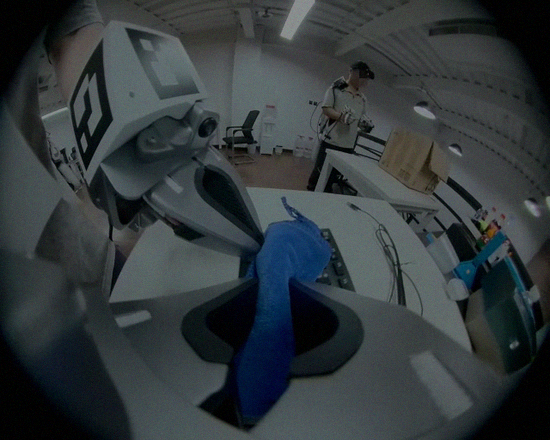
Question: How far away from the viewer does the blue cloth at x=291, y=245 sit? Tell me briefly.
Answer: 11.6cm or so.

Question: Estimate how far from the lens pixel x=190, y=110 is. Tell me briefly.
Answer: Estimated at 6.2cm.

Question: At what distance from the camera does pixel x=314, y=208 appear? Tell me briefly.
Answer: Roughly 26.2cm.

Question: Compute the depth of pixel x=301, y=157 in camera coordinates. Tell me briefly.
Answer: Roughly 305.1cm.

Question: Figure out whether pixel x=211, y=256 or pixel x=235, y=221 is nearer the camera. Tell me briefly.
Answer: Should be pixel x=235, y=221.

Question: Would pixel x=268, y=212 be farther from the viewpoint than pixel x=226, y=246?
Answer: yes

